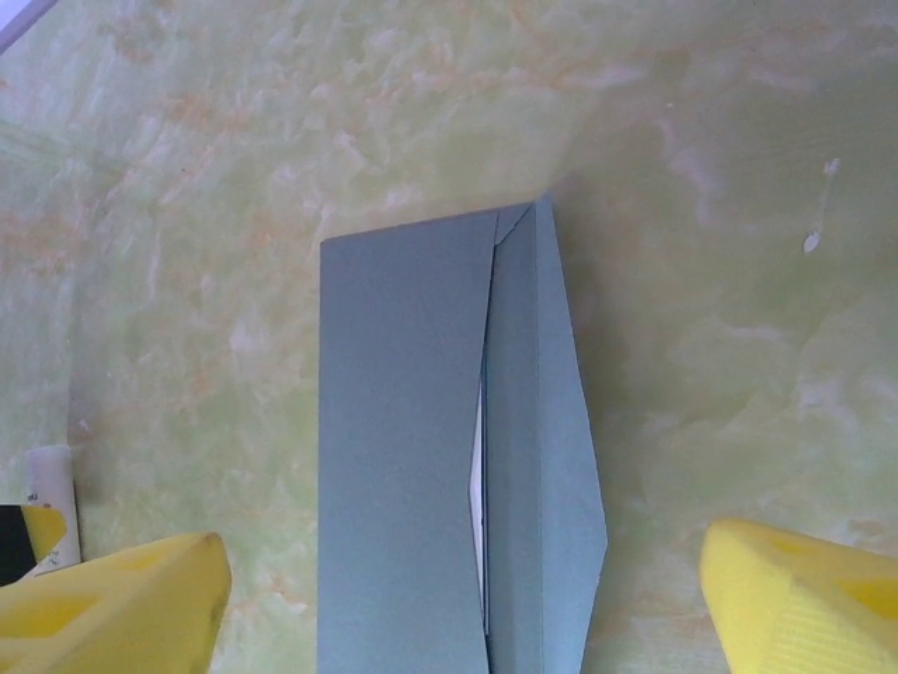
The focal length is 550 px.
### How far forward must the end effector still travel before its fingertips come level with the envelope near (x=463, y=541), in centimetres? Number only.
9.2

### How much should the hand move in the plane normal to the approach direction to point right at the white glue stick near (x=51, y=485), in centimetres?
left 27.2, down 16.9

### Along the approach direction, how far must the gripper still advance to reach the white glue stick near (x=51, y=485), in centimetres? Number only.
21.9

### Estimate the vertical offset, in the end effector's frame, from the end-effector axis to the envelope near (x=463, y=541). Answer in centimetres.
down 9.0

